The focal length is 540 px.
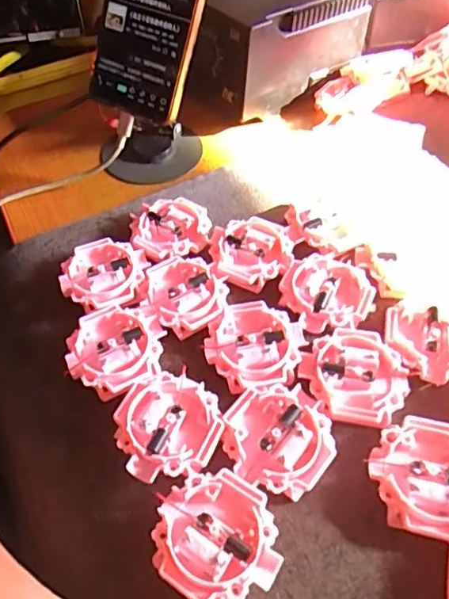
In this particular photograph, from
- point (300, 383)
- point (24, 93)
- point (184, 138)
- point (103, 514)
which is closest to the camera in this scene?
point (103, 514)

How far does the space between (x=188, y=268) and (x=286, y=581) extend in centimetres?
17.5

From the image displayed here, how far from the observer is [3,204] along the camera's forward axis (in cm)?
39.5

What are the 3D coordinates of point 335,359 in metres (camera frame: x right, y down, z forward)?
(0.059, 0.031, 0.298)

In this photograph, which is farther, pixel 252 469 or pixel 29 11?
pixel 29 11

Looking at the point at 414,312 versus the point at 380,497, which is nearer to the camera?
the point at 380,497

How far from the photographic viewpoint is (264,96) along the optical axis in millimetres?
438

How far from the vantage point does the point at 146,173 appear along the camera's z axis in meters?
0.424

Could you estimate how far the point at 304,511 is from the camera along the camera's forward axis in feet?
0.877

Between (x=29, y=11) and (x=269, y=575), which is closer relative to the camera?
(x=269, y=575)

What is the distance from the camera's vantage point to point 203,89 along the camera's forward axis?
0.466 metres

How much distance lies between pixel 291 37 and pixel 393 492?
337 mm

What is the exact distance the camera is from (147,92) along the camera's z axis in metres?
0.365

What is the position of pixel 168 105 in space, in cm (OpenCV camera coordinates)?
(-3.9, -13.4, 36.0)

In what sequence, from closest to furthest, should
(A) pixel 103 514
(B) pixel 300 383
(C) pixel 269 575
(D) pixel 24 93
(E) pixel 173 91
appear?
(C) pixel 269 575
(A) pixel 103 514
(B) pixel 300 383
(E) pixel 173 91
(D) pixel 24 93

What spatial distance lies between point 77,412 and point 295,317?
133 mm

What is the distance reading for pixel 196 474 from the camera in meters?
0.263

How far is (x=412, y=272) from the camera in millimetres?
339

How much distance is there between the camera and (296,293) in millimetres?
327

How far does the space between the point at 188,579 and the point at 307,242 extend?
20.7cm

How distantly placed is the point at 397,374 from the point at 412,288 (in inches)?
2.38

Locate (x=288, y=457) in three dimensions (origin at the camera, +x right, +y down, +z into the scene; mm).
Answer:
(30, 74, 266)

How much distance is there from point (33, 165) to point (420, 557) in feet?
1.225
